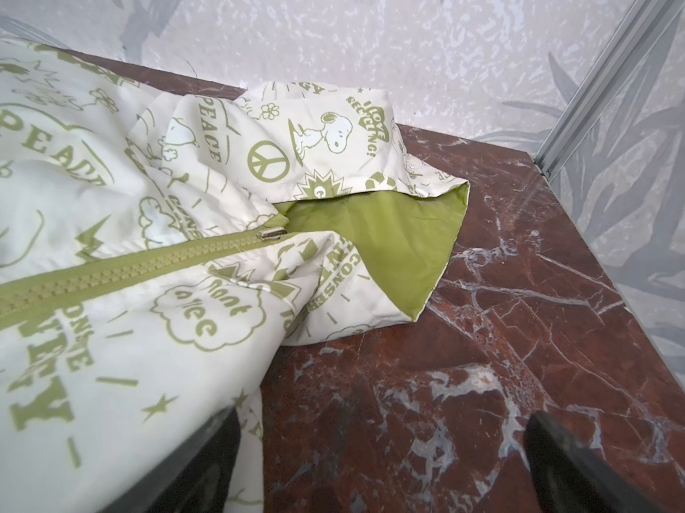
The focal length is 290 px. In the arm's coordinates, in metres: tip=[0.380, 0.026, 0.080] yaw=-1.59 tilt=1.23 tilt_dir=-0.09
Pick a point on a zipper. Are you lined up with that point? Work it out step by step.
Zipper: pixel (159, 260)
Going straight down, the gripper lands at: (346, 469)
Error right in the picture ≈ -0.100 m
Error up in the picture ≈ 0.066 m
Picture right, in the arm's axes = (cos(yaw), sin(yaw)) = (cos(-1.59), sin(-1.59)) = (-0.019, -1.000)
Picture up, in the arm's axes = (-sin(yaw), cos(yaw)) = (1.000, -0.019)
Move = error right · picture right + error up · picture up = -0.100 · (-0.019, -1.000) + 0.066 · (1.000, -0.019) = (0.068, 0.099) m
Target = tip + move = (0.380, 0.026) + (0.068, 0.099) = (0.448, 0.125) m
Length of the move = √(0.068² + 0.099²) = 0.120 m
Lined up (within 0.02 m)? 0.120 ≥ 0.02, so no
